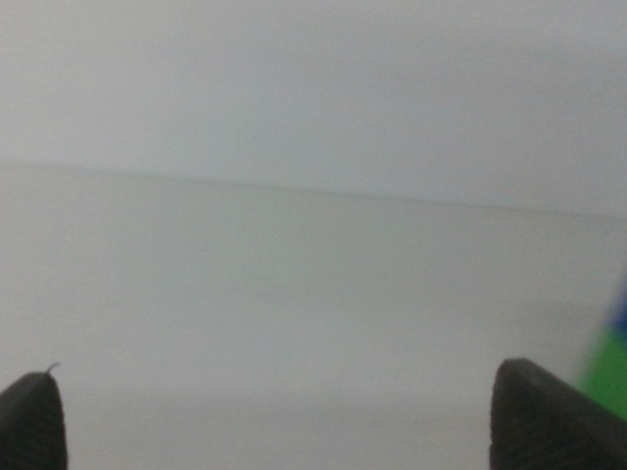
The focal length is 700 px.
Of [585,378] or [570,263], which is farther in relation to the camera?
[570,263]

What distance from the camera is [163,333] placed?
46.4 cm

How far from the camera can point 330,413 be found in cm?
43.8

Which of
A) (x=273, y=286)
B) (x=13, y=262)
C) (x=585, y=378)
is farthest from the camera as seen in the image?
(x=273, y=286)

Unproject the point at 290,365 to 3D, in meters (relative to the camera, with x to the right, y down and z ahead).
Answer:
(-0.016, 0.087, 0.467)

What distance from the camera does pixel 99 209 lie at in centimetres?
57.7

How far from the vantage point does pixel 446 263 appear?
639 mm

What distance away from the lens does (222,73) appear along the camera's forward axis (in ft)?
1.983

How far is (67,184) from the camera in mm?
598

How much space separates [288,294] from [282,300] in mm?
12

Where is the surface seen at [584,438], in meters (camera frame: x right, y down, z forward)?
(0.034, 0.026, 0.093)

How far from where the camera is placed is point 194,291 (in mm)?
512

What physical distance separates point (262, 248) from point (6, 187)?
0.723 ft

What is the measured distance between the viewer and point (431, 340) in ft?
1.742

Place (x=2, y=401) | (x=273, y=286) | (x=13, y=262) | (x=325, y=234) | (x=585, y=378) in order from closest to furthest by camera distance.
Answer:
1. (x=2, y=401)
2. (x=585, y=378)
3. (x=13, y=262)
4. (x=273, y=286)
5. (x=325, y=234)

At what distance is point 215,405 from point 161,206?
24.1 cm

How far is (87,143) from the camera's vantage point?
0.610 m

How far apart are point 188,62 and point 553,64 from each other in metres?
0.333

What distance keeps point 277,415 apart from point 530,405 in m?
0.334

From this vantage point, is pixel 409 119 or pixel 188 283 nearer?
pixel 188 283

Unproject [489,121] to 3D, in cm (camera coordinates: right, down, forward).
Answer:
(16.7, -10.8, 68.8)

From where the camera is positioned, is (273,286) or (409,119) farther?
(409,119)

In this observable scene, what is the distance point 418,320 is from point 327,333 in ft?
0.272
